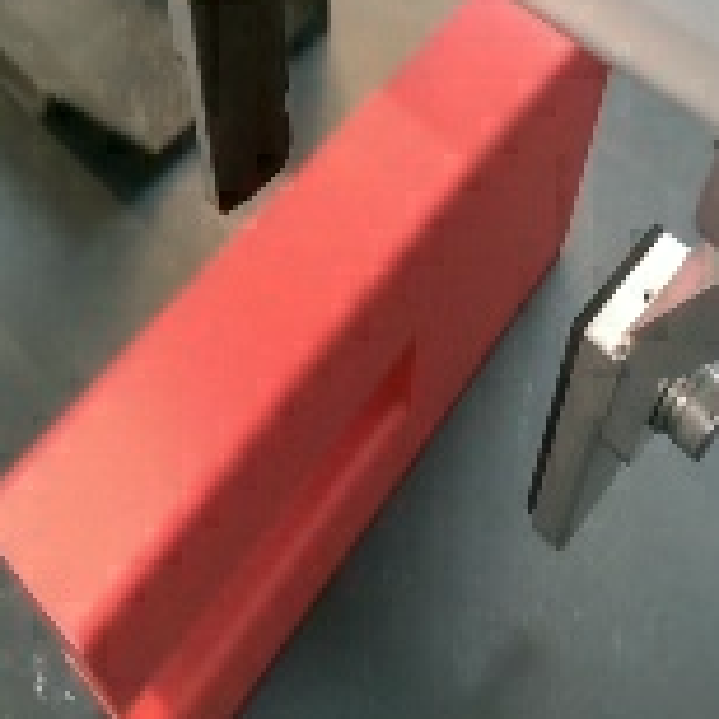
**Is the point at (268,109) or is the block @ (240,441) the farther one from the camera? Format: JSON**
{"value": "point at (268,109)"}

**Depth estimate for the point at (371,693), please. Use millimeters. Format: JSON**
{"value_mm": 151}

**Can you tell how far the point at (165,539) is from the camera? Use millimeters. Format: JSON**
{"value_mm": 99}

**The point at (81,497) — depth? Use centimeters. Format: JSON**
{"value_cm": 10.0}

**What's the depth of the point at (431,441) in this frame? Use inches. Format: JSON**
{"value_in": 7.1}

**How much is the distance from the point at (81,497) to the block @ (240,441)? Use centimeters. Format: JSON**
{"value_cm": 2.3}

